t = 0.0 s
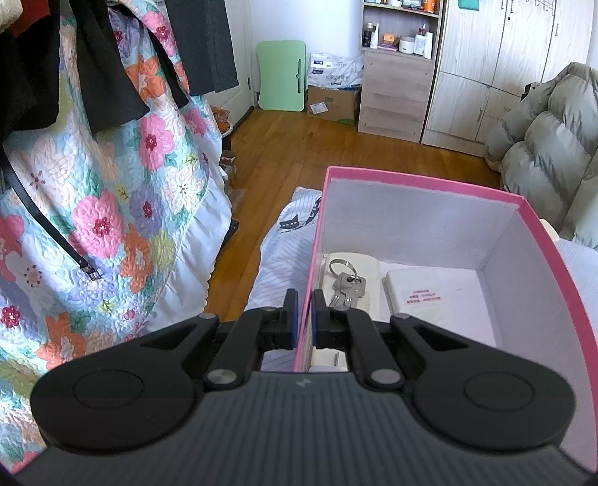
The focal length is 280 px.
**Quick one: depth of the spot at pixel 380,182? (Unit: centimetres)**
22.9

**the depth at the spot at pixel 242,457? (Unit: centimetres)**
3.7

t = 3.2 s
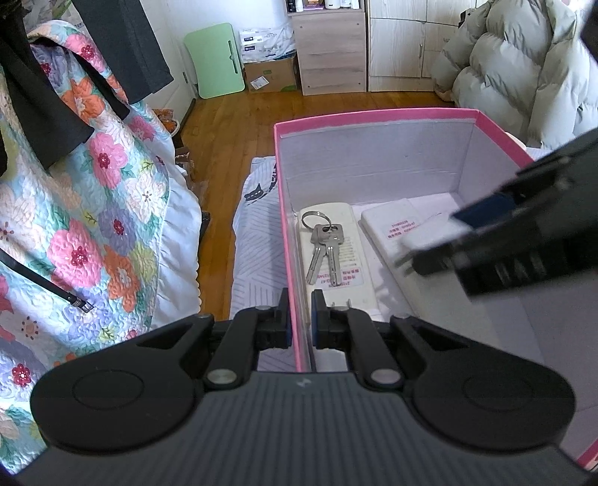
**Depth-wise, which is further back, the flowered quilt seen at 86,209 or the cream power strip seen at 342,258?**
flowered quilt

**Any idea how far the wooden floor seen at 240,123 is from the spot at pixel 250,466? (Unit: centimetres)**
185.3

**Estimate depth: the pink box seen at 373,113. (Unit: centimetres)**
21.9

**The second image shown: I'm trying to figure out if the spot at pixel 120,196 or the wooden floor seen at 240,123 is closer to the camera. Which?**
spot at pixel 120,196

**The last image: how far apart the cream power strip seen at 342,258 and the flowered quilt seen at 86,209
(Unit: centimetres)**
69.7

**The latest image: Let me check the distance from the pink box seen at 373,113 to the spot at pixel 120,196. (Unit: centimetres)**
79.1

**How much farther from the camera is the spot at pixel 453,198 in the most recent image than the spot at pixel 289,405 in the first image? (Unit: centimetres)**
23.4

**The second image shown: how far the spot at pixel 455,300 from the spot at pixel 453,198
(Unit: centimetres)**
14.4

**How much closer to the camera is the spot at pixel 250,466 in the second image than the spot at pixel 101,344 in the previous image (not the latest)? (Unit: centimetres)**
54.8

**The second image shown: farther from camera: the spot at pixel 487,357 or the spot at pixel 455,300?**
spot at pixel 455,300

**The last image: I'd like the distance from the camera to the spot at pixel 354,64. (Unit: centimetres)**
159.9

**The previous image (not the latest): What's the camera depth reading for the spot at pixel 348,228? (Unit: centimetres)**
26.4

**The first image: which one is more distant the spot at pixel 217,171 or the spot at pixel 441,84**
spot at pixel 441,84

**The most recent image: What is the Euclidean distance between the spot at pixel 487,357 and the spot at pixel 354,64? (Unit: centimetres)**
194.3

